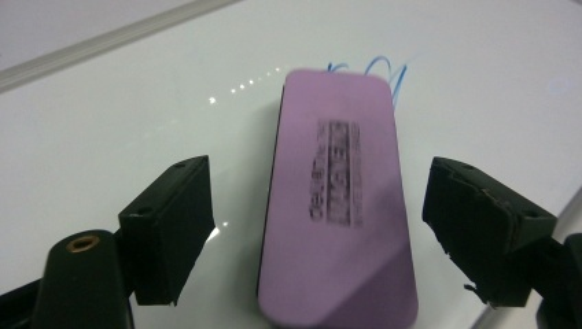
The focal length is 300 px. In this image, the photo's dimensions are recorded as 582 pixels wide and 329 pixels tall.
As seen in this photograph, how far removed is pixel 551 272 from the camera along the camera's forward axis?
62 mm

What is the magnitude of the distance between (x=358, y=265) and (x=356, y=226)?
1.3 cm

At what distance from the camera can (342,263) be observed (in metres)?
0.093

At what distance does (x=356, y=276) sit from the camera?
92mm

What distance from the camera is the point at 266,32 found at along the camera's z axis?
19.9cm

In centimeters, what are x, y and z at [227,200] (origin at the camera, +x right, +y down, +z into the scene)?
(-2.8, 1.7, 13.4)

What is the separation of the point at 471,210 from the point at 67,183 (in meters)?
0.160

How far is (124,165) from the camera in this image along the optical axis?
5.57 inches

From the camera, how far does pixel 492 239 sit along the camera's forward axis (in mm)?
70

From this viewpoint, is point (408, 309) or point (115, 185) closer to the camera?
point (408, 309)

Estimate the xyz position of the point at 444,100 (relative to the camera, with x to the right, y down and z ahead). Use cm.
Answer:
(9.1, -3.7, 17.3)

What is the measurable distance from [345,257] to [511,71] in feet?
0.596

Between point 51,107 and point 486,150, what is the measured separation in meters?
0.233

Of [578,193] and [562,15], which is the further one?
[562,15]

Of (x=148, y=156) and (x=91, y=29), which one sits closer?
(x=148, y=156)

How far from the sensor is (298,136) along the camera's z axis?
0.119 m

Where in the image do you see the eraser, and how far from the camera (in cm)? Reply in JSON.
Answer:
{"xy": [336, 206], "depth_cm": 10.4}

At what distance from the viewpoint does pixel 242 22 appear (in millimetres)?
203
